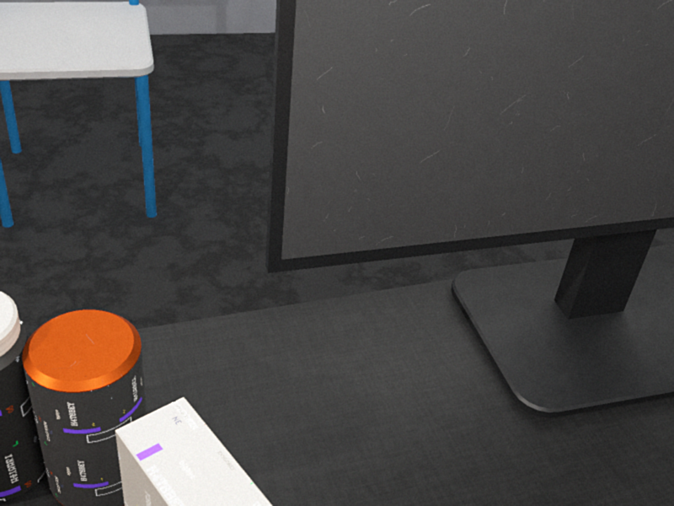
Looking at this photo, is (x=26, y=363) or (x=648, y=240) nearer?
(x=26, y=363)

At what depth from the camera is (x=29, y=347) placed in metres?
0.462

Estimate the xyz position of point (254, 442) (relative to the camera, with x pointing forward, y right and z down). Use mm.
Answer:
(574, -58, 134)

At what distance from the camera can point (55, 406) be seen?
453mm

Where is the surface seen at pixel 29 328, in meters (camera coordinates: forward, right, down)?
(1.899, -0.718, 0.176)

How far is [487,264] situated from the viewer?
7.356 feet

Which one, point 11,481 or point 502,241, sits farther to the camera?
point 502,241

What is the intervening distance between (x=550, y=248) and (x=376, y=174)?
189.4 cm

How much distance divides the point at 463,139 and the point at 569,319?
9.40 inches

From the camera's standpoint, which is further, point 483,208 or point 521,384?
point 521,384

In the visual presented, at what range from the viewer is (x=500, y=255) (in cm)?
227.8

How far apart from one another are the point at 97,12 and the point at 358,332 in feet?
6.035

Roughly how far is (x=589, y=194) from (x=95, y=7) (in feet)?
6.458

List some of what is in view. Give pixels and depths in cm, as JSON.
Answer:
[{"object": "can", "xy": [84, 401], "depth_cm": 45.0}]

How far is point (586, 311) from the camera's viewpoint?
69.2 centimetres

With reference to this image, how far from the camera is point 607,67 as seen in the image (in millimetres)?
525

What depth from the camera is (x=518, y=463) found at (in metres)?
0.580

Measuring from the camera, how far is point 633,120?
1.833ft
